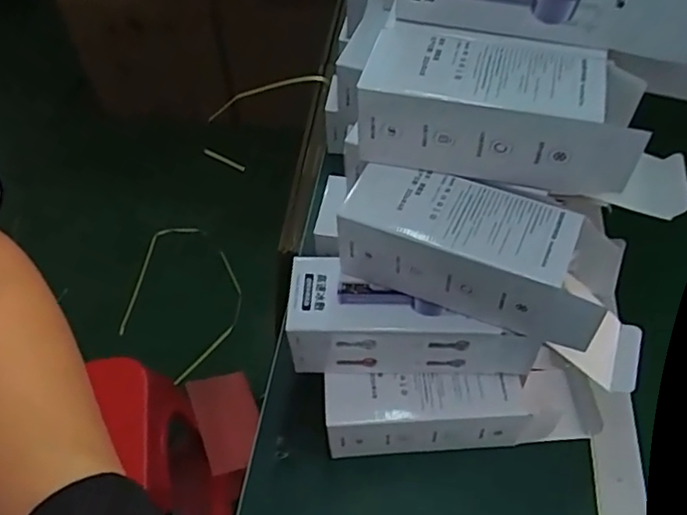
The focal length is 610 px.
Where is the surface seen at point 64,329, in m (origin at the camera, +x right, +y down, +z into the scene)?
(-0.133, 0.035, 0.292)

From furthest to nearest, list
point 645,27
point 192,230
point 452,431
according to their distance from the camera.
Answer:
point 192,230, point 452,431, point 645,27

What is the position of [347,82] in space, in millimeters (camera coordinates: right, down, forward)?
(4, -163, 572)

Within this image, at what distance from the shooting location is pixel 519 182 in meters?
0.442

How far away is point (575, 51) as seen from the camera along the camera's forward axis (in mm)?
423

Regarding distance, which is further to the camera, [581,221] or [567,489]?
[567,489]

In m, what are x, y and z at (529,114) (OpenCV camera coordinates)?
(0.120, -0.092, 0.396)

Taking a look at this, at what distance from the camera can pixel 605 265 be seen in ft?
1.457

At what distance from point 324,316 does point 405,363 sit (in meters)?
0.080

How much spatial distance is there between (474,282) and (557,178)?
94 millimetres

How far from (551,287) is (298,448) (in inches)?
11.15

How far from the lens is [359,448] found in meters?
0.529

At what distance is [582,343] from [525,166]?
5.08 inches

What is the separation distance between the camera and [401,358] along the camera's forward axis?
0.490 meters

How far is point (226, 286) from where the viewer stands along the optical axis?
5.690 ft

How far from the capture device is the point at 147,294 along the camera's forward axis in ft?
5.987

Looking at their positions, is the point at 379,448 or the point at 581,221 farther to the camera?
the point at 379,448

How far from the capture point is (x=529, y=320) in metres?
0.431

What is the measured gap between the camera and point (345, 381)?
520 mm

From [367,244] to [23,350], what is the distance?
0.247 m

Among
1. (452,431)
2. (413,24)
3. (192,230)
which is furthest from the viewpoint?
(192,230)

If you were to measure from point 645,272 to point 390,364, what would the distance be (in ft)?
1.152

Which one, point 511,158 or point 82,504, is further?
point 511,158
